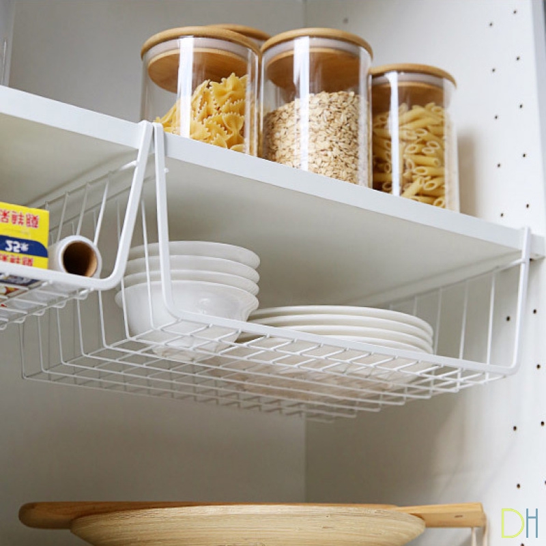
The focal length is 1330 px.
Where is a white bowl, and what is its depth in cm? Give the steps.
Location: (188, 302)
Edge pixels: (119, 306), (257, 306)
Span in the image = 257 - 119 = 138 px
Physical span ≈ 12.0 cm
Distance = focal length · physical span / span in the image = 1330 · 12.0 / 138 = 115.7 cm
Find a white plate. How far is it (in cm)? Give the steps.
Location: (362, 338)
Edge pixels: (243, 334), (431, 346)
Span in the image = √((431 - 243)² + (346 - 334)²) = 188 px
Physical span ≈ 17.4 cm
Distance = focal length · physical span / span in the image = 1330 · 17.4 / 188 = 123.1 cm
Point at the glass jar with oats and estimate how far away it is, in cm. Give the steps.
Location: (317, 103)
Edge pixels: (306, 29), (330, 177)
Span in the image = √((330 - 306)² + (177 - 29)²) = 150 px
Physical span ≈ 14.6 cm
Distance = focal length · physical span / span in the image = 1330 · 14.6 / 150 = 129.5 cm
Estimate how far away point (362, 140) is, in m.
1.301
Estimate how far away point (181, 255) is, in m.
1.161
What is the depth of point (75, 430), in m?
1.398
